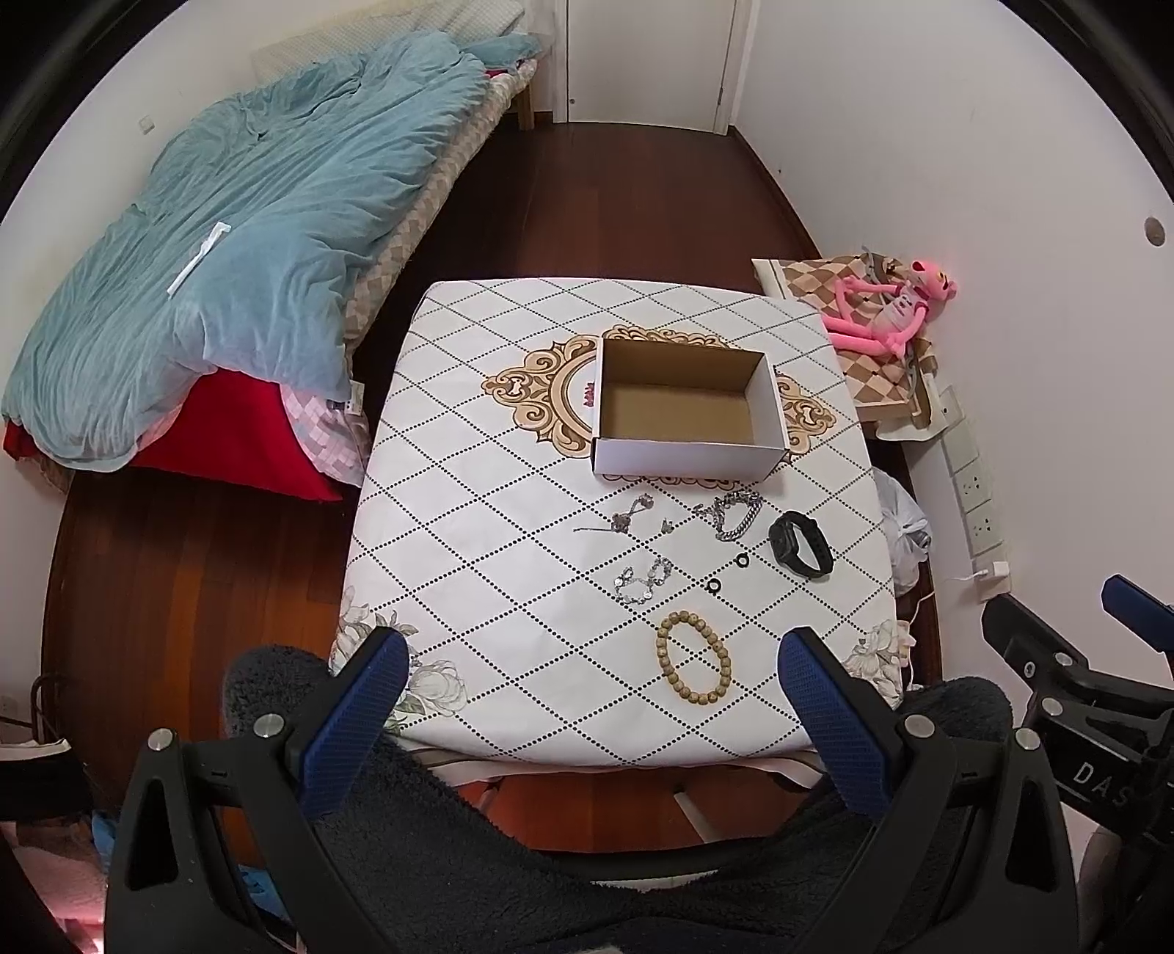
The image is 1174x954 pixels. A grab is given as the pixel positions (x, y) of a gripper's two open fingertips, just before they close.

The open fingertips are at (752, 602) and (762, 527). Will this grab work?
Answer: No

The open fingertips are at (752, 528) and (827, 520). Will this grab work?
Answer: Yes

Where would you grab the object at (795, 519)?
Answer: [[766, 551], [829, 539]]

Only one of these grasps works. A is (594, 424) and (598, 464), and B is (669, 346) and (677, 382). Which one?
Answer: B

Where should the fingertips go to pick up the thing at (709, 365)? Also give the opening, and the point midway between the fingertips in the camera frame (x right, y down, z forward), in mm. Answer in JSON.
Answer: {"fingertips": [[574, 401], [620, 405]], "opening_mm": 45, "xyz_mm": [6, -92, 429]}

